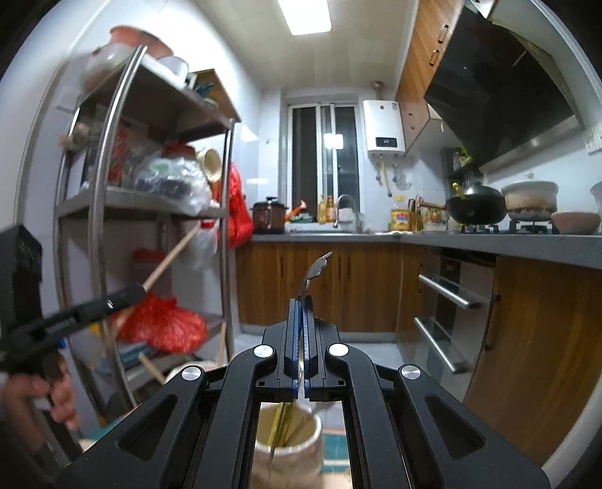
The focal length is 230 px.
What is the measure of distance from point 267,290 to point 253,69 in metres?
2.090

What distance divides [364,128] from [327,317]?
5.571 ft

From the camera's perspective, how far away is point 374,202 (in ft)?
6.659

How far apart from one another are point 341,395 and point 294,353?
25 millimetres

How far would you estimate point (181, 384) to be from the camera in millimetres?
60

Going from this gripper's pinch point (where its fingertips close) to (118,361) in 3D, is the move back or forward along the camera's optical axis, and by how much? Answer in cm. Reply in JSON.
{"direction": "forward", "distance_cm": 22.0}

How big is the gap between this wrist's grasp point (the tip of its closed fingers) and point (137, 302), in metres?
0.160

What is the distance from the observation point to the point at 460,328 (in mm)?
579

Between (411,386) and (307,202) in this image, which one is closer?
(411,386)

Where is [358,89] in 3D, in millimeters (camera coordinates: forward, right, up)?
(1979, 604, 1680)

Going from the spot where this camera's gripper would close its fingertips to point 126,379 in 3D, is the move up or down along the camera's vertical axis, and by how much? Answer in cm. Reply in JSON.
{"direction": "down", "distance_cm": 26.8}

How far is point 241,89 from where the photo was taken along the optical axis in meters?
1.642

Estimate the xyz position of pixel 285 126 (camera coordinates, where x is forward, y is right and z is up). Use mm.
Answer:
(2217, -168, 1300)

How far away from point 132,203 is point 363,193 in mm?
1950

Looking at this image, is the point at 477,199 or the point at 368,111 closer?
the point at 477,199

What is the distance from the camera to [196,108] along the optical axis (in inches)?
24.98

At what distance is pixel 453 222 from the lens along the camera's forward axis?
1421 millimetres

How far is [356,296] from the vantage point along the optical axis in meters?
1.551

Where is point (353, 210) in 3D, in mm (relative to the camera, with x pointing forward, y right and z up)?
(2067, 481, 350)

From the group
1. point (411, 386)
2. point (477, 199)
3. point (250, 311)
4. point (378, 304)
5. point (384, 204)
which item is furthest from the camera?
point (384, 204)

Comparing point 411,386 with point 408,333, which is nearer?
point 411,386

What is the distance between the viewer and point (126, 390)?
34.6cm

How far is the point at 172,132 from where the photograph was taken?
32.39 inches

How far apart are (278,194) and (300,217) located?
316mm

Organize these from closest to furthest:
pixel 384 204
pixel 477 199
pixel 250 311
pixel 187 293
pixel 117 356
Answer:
1. pixel 117 356
2. pixel 477 199
3. pixel 187 293
4. pixel 250 311
5. pixel 384 204

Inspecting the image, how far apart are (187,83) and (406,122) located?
1757 mm

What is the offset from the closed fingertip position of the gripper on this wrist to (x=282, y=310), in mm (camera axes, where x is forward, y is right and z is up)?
(1534, -137, -415)
